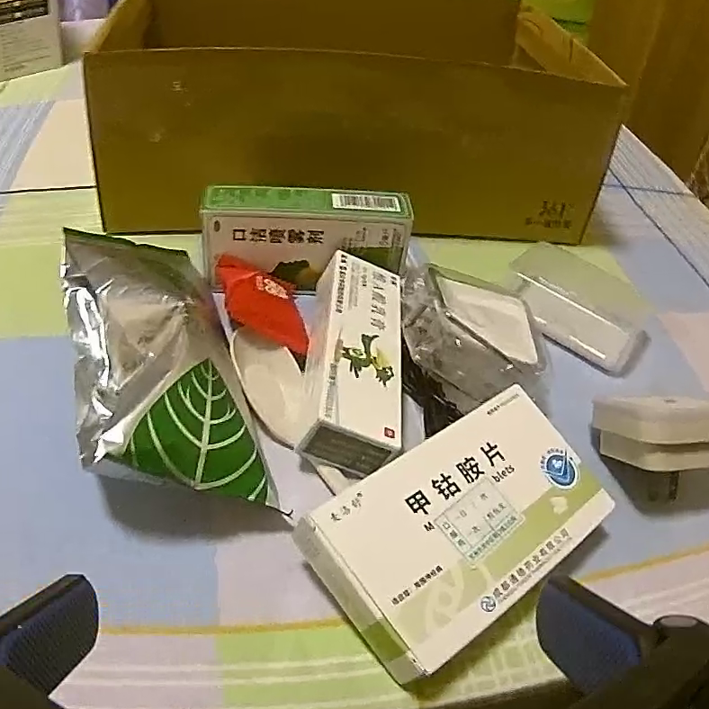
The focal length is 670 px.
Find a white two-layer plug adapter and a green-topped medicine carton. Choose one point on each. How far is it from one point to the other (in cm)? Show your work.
White two-layer plug adapter: at (668, 435), depth ≈ 26.4 cm
Green-topped medicine carton: at (307, 228), depth ≈ 35.6 cm
Difference in the image plane ≈ 19.4 cm
Depth difference = 35.6 - 26.4 = 9.2 cm
Distance = √(difference in the image plane² + depth difference²) = √(19.4² + 9.2²) = 21.5 cm
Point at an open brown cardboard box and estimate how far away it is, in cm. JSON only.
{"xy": [352, 133], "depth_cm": 37.4}
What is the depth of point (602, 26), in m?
0.835
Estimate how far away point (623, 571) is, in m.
0.274
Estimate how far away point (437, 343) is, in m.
0.306
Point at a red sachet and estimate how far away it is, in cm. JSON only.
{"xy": [262, 295], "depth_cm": 34.0}
